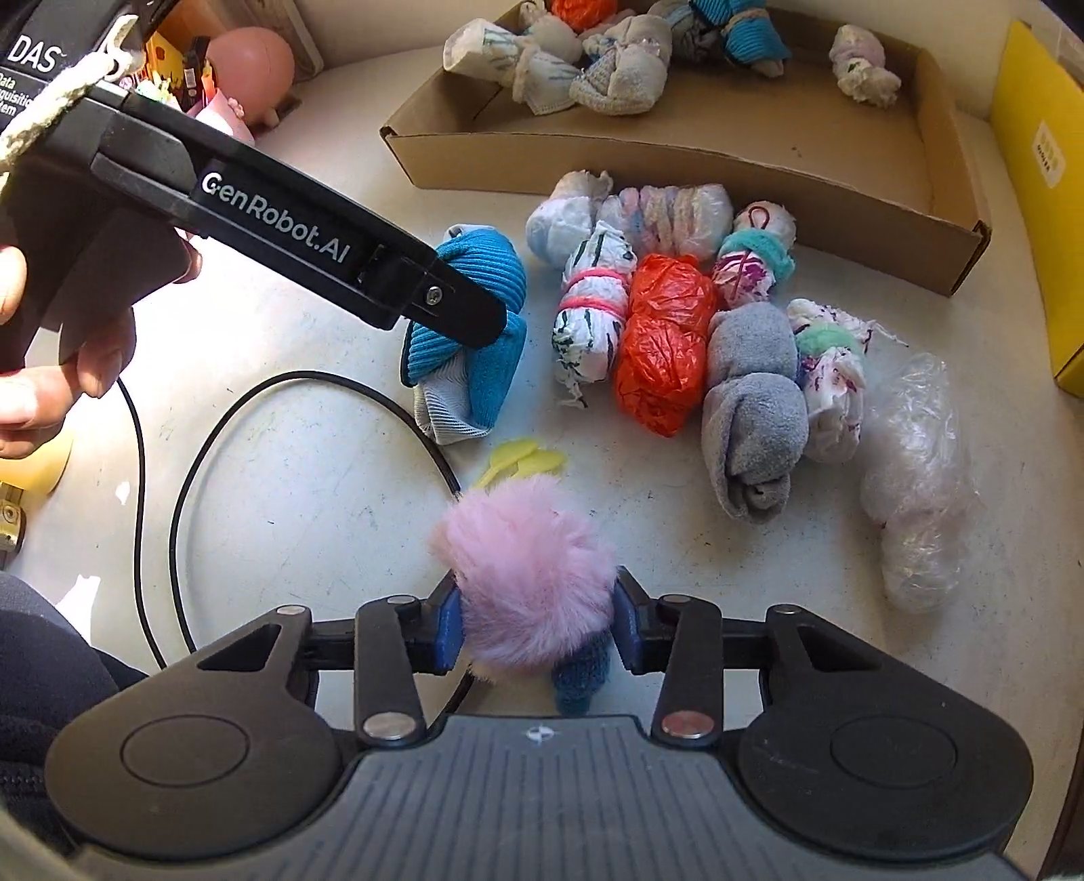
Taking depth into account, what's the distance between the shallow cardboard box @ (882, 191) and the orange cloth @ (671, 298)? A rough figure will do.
16 centimeters

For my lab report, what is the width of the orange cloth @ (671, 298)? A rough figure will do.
3 centimeters

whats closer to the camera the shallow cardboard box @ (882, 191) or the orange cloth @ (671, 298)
the orange cloth

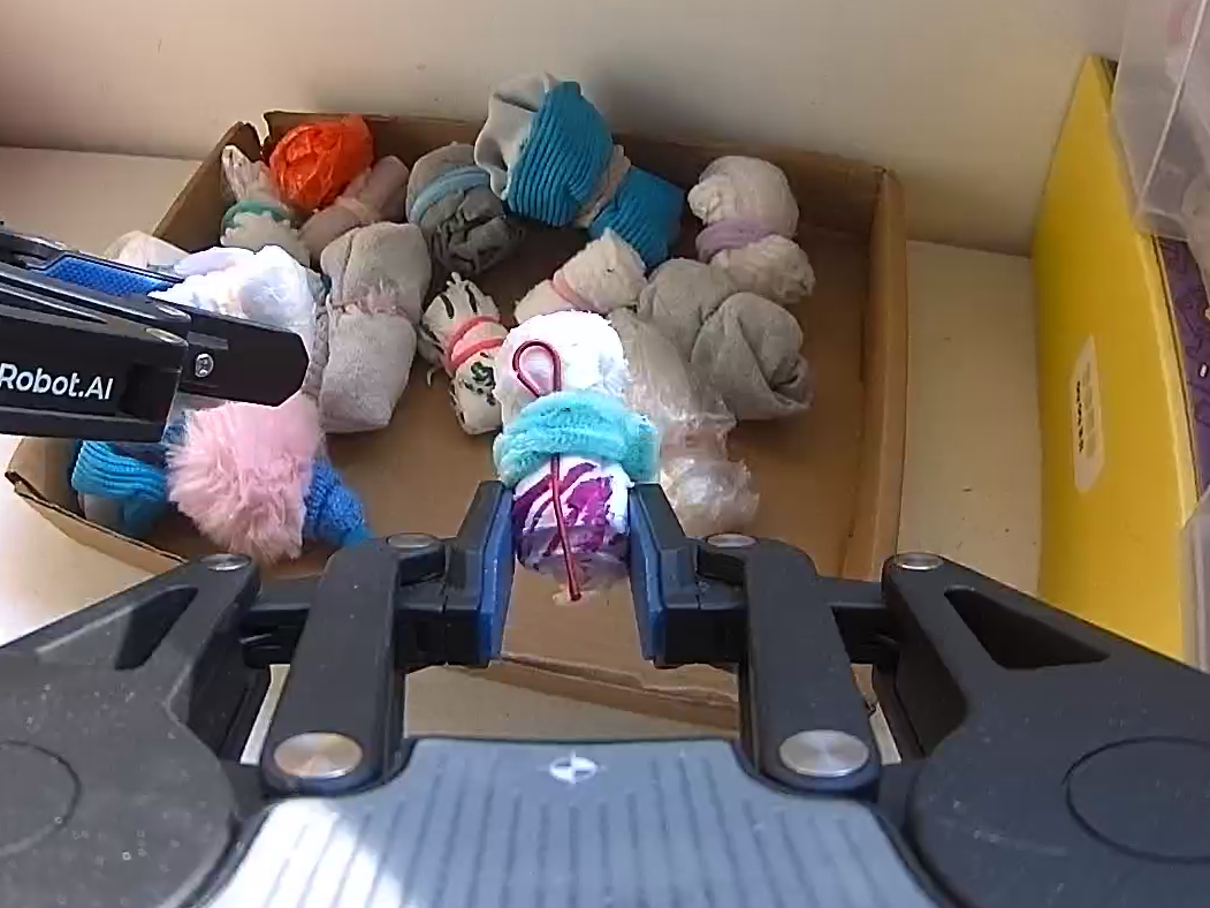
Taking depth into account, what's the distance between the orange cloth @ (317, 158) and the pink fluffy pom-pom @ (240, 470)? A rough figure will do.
16 centimeters

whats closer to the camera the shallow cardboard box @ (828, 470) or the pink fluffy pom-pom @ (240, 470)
the pink fluffy pom-pom

